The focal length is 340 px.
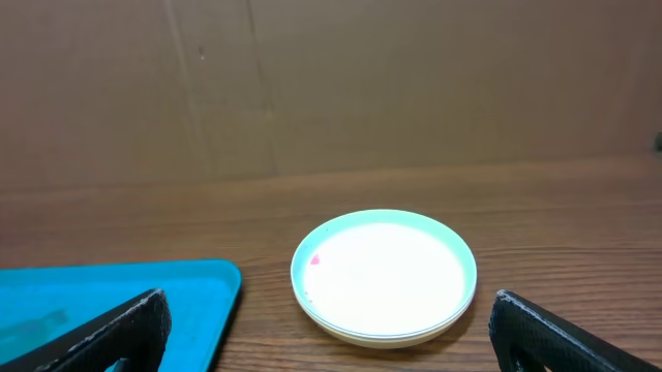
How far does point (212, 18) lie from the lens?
533mm

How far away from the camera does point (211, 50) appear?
1.830 ft

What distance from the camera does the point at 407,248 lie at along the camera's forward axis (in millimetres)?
383

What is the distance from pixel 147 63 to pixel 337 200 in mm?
409

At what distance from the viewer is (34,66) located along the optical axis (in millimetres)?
602

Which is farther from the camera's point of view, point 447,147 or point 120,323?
point 447,147

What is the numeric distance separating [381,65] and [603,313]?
42.3cm

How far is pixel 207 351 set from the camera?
297 mm

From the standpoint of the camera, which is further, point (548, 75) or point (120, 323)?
point (548, 75)

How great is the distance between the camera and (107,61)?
23.02 inches

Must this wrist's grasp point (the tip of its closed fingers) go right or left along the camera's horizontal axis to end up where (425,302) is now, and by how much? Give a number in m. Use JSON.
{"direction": "right", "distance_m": 0.092}

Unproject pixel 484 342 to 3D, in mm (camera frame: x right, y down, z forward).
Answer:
(131, 132, 278)

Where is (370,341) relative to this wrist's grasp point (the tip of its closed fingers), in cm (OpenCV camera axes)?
(3.5, 9.2, 17.5)

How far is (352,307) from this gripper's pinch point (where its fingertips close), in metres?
0.24

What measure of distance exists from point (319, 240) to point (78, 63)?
0.55m

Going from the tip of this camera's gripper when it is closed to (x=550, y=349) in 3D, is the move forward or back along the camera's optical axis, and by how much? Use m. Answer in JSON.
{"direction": "back", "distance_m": 0.025}

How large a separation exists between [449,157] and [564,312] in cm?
34.4

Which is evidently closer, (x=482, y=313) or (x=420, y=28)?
(x=482, y=313)

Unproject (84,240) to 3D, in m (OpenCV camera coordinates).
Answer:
(-0.374, 0.086, 0.510)

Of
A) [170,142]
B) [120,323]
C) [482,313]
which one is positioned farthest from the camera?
[170,142]

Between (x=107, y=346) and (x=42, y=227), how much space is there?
0.66 m

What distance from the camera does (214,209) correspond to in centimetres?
55.4

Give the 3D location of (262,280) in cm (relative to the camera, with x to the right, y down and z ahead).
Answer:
(-7.5, 10.9, 38.0)

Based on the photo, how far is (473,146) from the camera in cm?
58.4

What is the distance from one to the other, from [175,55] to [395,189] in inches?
17.11

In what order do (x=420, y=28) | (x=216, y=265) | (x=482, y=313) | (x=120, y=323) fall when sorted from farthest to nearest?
1. (x=420, y=28)
2. (x=216, y=265)
3. (x=482, y=313)
4. (x=120, y=323)

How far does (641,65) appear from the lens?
0.50m
